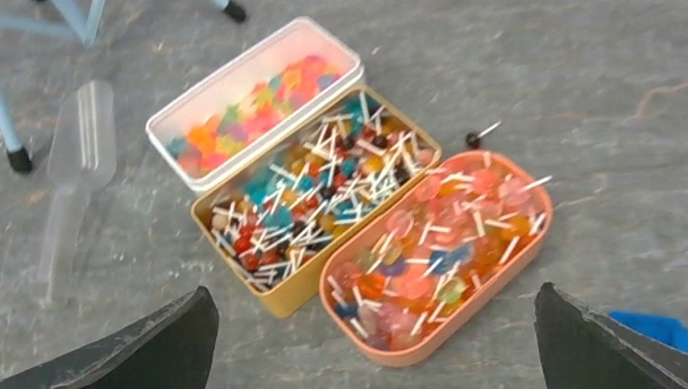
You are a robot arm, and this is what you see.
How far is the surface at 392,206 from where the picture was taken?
Approx. 45.5 centimeters.
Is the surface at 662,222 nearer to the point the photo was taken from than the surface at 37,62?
Yes.
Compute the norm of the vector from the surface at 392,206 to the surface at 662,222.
Approx. 22.2 centimeters.
